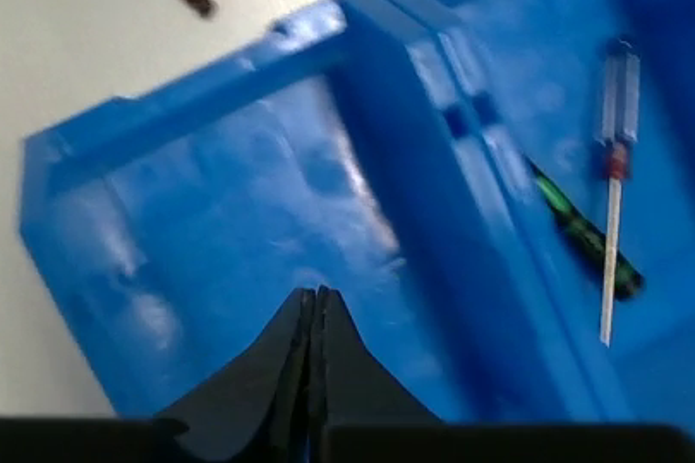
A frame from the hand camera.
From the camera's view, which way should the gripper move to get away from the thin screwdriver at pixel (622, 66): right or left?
Left
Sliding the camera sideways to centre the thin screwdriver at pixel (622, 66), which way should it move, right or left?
Right
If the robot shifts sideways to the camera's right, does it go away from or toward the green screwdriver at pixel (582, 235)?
Toward
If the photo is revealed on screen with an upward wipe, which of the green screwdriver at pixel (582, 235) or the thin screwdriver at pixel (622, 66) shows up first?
The green screwdriver
